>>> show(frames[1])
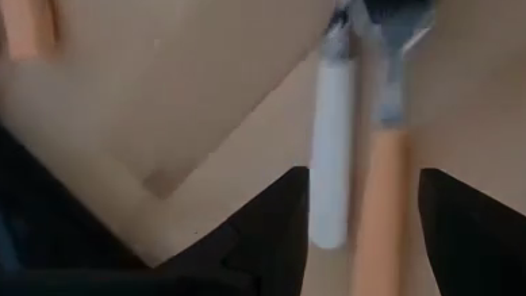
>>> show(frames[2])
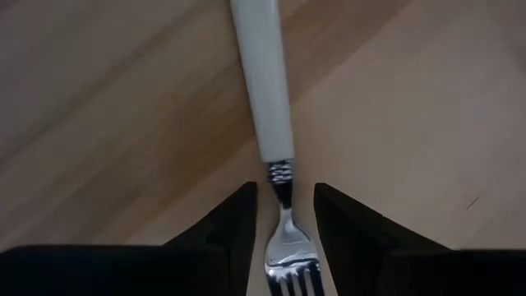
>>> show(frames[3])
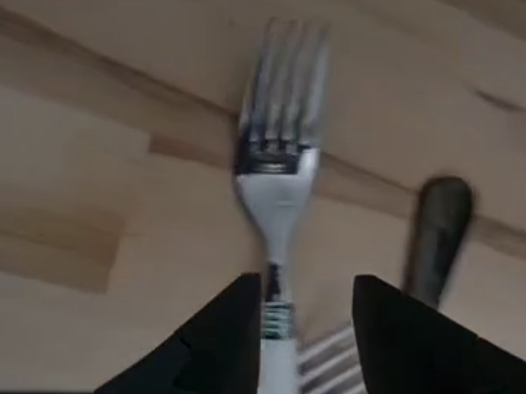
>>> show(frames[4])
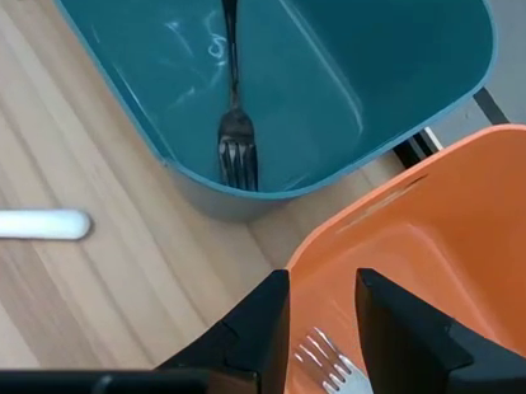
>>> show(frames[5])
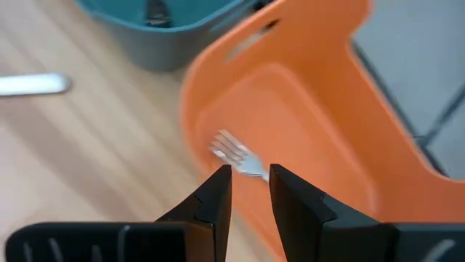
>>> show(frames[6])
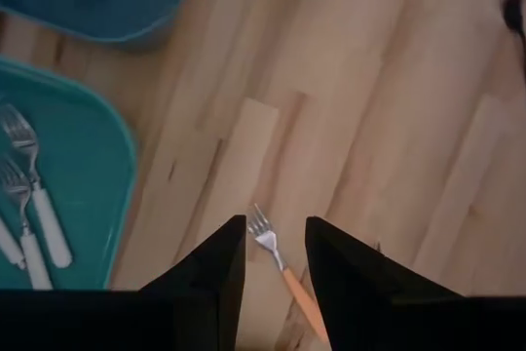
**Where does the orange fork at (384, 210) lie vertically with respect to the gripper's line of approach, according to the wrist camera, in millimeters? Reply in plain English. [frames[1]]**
Go 43mm down.

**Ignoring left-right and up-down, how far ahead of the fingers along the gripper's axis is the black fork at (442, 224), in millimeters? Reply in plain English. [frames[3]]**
The black fork at (442, 224) is 55mm ahead.

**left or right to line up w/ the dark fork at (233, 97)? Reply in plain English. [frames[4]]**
From what I can see, left.

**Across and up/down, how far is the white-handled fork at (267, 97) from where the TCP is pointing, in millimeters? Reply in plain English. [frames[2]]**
9mm to the left and 40mm up.

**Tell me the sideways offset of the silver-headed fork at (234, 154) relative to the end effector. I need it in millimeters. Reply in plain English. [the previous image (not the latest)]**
Around 7mm to the left.

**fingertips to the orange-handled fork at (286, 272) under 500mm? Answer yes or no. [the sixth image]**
yes

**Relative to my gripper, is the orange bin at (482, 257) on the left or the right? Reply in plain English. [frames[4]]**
Right, I think.

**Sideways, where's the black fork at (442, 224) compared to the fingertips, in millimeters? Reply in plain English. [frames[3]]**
About 46mm to the right, I think.

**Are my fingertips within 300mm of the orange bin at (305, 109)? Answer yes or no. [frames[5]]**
yes

